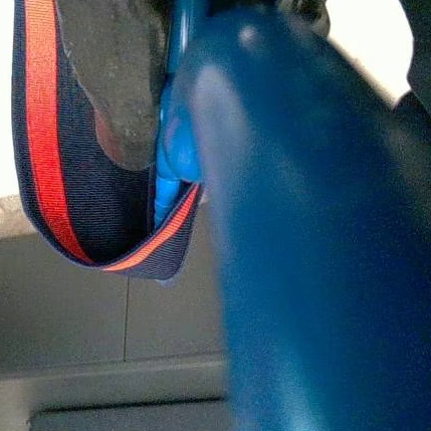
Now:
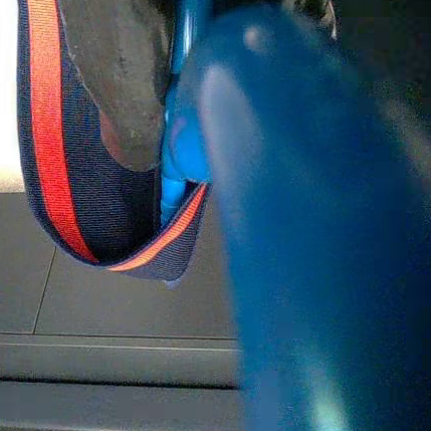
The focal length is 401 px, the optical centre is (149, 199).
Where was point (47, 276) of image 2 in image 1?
[124, 304]
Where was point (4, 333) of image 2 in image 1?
[92, 364]
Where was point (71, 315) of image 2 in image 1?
[154, 340]
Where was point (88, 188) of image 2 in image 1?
moved
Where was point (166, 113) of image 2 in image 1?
moved
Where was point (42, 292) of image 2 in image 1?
[122, 320]
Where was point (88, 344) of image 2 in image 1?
[176, 366]
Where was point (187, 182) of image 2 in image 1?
on the gripper
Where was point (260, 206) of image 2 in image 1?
on the gripper
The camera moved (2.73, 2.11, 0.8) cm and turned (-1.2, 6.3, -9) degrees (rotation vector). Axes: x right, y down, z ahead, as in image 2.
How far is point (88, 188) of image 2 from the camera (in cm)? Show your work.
In image 1: it moved, so can't triangulate
Depth ≈ 10.8 cm
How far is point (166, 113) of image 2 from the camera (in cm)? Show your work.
In image 1: it moved, so can't triangulate
Depth ≈ 6.8 cm
